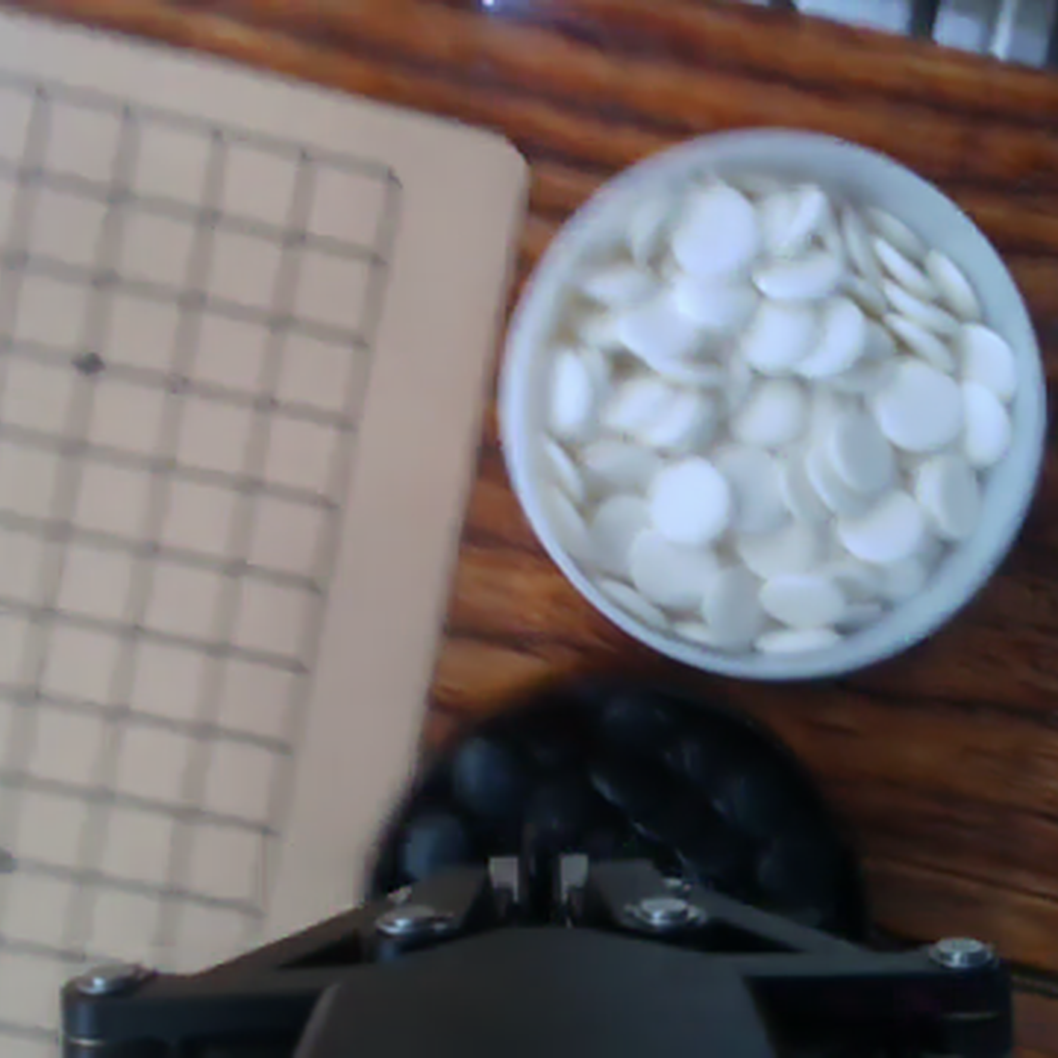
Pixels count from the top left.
Can you tell whether the white bowl at column 771, row 151 is broader than 10 cm? True or false?
true

